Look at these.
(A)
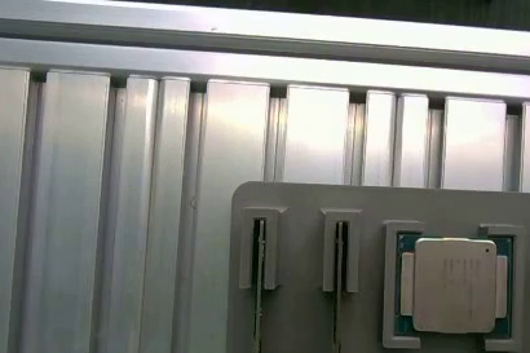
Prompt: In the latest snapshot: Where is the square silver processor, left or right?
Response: right

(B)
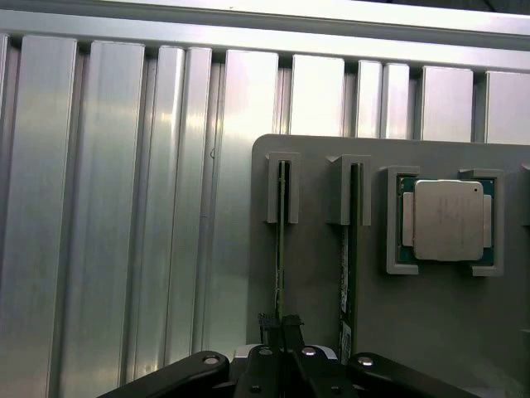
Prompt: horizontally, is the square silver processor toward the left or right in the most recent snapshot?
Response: right

